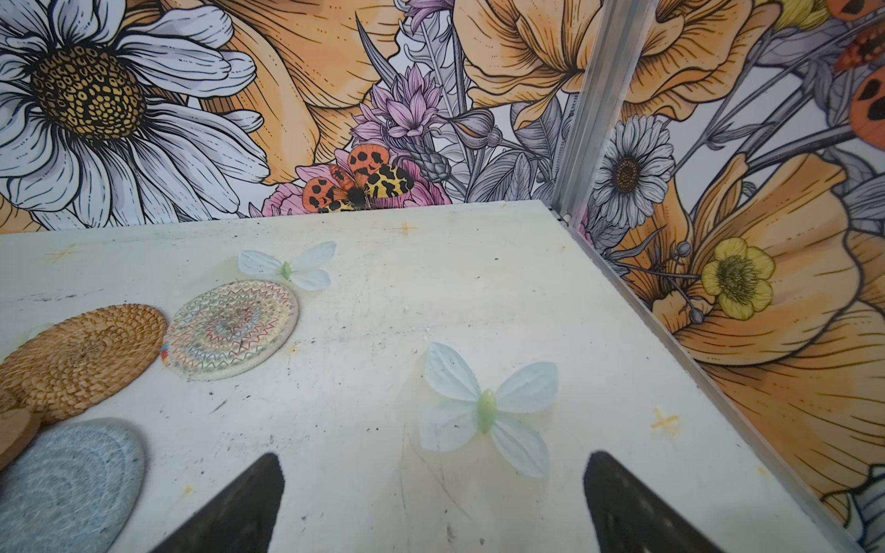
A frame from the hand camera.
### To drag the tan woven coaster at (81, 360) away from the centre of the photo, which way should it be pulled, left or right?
Left

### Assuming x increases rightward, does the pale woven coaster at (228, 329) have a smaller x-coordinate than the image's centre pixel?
Yes

